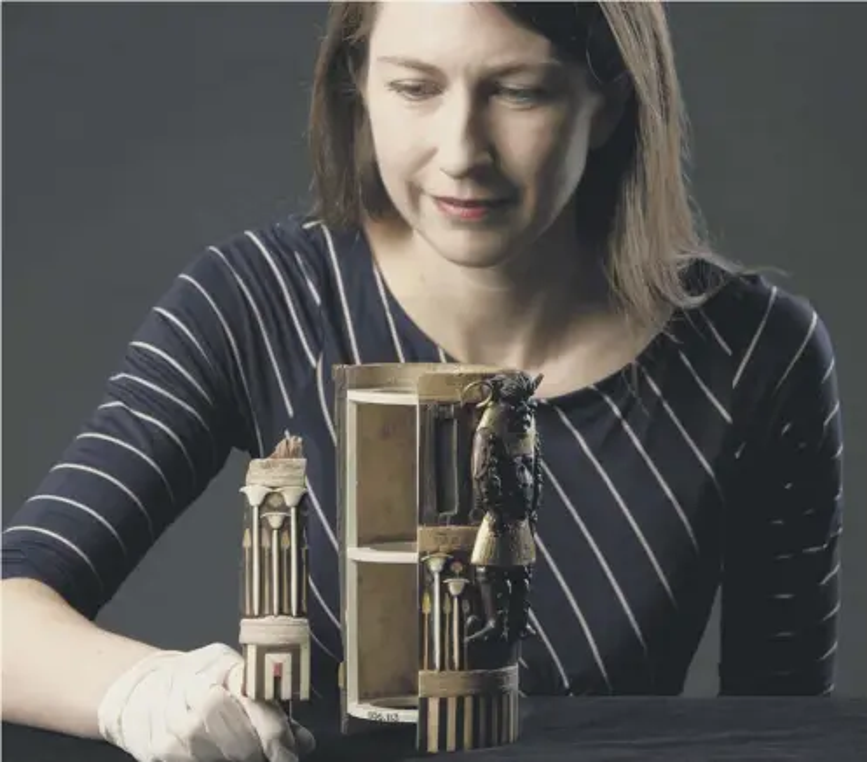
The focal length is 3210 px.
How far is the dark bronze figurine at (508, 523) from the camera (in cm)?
158.3
